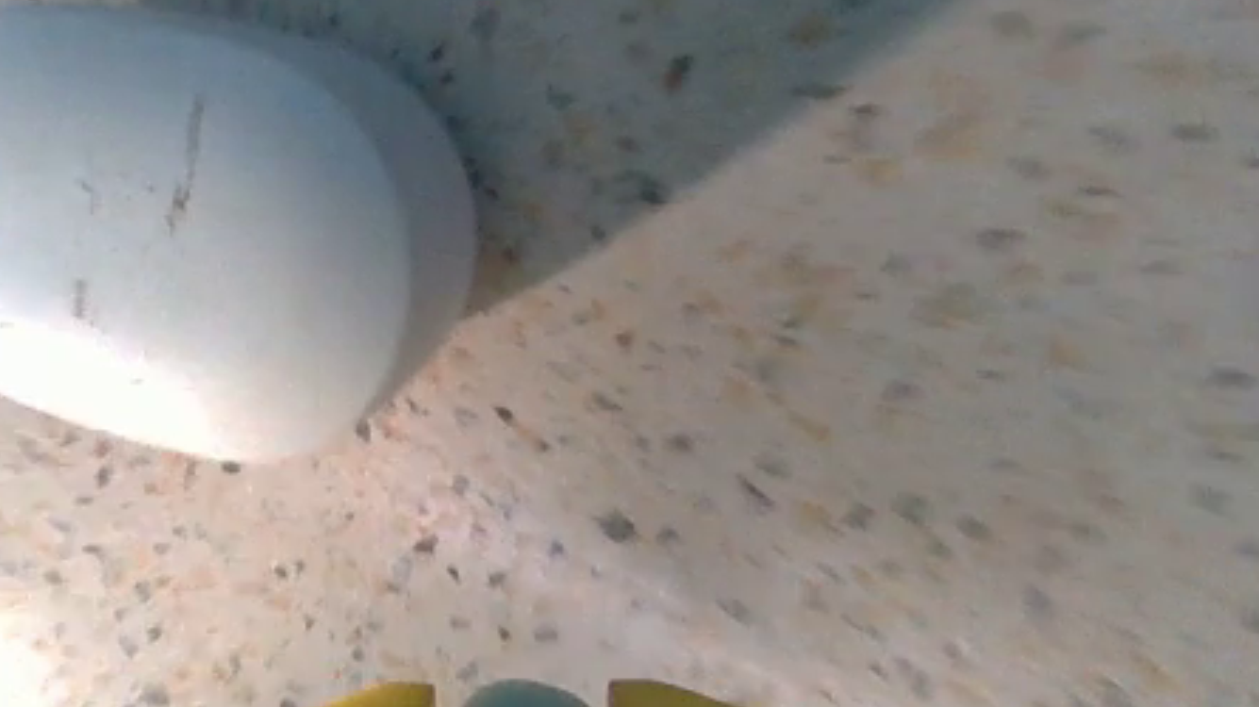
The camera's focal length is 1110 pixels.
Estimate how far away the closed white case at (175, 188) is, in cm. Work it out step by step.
Physical size ≈ 4.0 cm
Opposite edges: (130, 438), (206, 18)
Apparent size = √((206 - 130)² + (438 - 18)²) = 427 px
Distance = focal length × physical size / apparent size = 1110 × 4.0 / 427 = 10.4 cm
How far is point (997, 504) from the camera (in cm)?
10.7
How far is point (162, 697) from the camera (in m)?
0.15
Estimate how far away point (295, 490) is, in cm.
13.2
